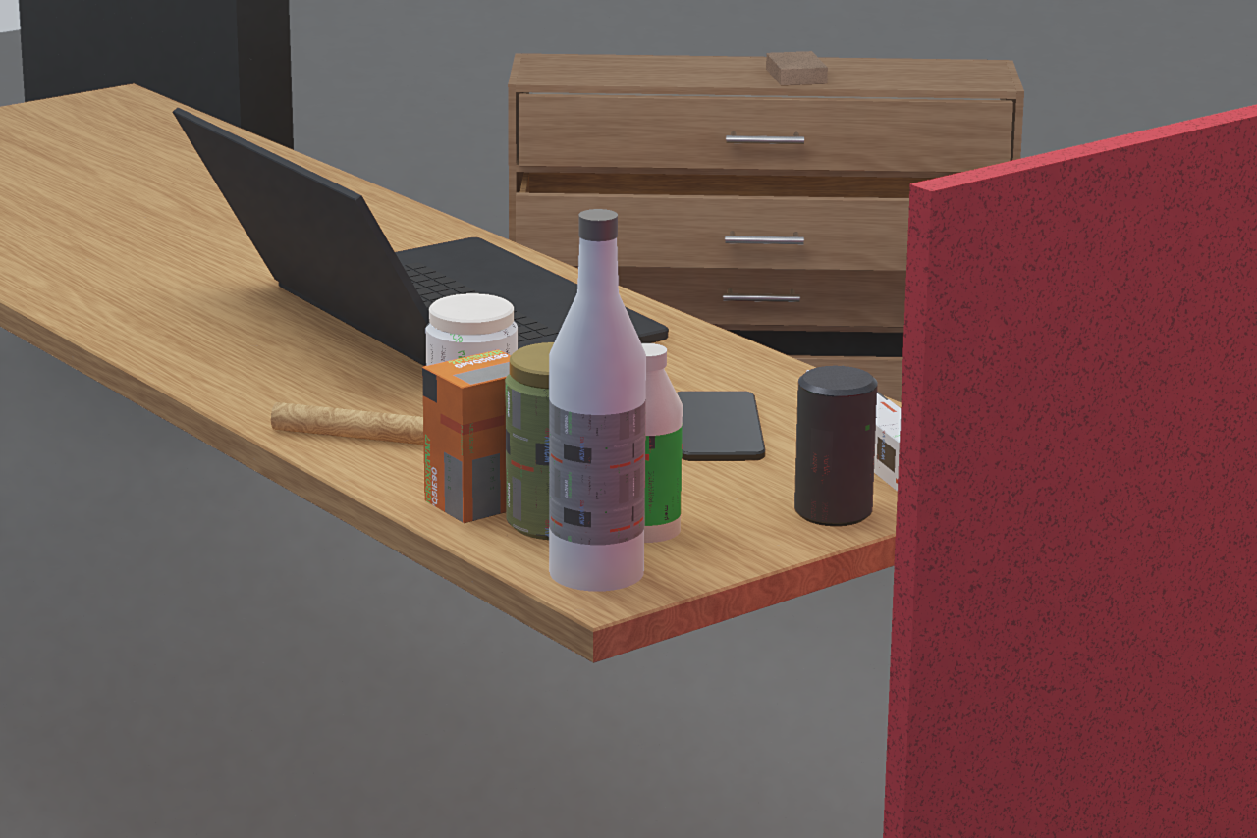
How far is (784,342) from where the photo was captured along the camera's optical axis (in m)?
4.62

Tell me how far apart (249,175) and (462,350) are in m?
0.33

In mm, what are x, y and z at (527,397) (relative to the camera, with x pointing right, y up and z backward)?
(-82, 17, -2528)

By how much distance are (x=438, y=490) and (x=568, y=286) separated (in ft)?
1.88

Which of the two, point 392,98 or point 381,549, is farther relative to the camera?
point 392,98

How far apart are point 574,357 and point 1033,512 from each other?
1.454 feet

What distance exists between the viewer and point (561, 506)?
8.084 ft

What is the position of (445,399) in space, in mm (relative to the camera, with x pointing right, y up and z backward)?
(-152, 16, -2586)

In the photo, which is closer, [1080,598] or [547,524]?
[1080,598]

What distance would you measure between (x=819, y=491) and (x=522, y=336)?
51.1cm

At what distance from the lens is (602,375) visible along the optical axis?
2412mm

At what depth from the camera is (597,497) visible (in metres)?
2.45

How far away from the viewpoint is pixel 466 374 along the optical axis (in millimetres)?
2589

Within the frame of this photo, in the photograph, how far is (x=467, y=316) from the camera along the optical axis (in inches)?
110.68

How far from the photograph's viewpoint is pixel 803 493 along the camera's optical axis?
2604mm

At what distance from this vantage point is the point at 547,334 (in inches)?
118.66
